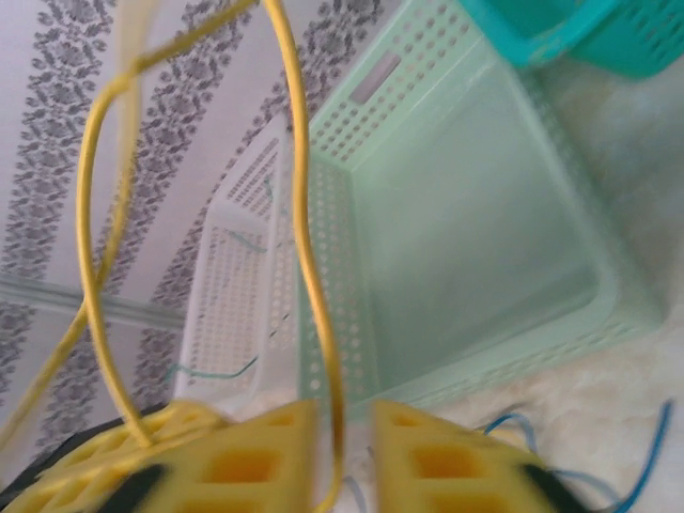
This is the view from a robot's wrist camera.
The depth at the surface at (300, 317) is 38.0 cm.
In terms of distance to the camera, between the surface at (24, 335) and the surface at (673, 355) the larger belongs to the surface at (24, 335).
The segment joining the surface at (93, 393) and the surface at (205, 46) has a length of 65.8 cm.
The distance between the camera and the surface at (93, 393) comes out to 78.9 cm.
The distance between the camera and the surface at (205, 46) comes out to 52.1 cm.
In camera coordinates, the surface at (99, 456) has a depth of 12.1 cm.
